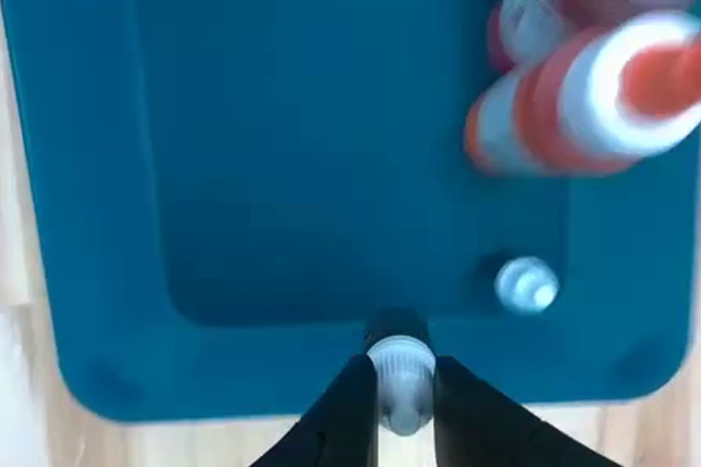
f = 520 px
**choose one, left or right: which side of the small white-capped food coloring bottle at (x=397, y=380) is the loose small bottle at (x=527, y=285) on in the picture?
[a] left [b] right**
b

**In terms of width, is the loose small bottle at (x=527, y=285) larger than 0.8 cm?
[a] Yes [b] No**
a

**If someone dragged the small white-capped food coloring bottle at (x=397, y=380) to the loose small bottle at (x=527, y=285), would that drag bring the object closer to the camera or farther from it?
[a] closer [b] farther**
b

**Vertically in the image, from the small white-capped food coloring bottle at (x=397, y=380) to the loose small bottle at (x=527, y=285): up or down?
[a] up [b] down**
a

